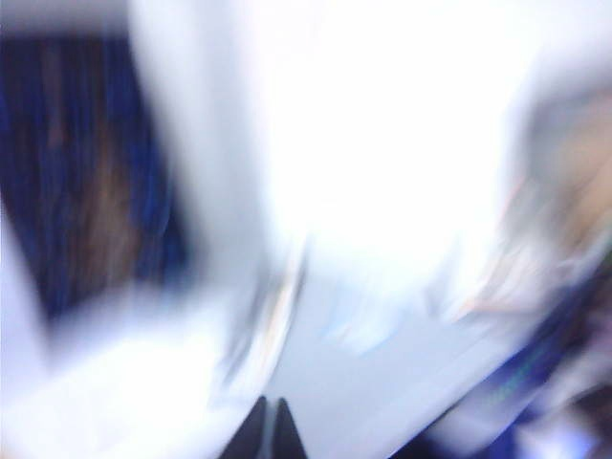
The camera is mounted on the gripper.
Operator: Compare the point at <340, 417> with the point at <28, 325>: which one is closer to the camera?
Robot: The point at <340, 417>.
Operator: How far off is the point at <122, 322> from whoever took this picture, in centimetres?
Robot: 55.8 centimetres.
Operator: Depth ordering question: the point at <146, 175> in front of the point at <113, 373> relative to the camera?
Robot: No.
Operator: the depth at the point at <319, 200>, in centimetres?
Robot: 68.5 centimetres.
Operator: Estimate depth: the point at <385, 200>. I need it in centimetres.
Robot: 73.2 centimetres.
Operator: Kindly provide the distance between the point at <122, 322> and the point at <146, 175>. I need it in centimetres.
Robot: 21.0 centimetres.
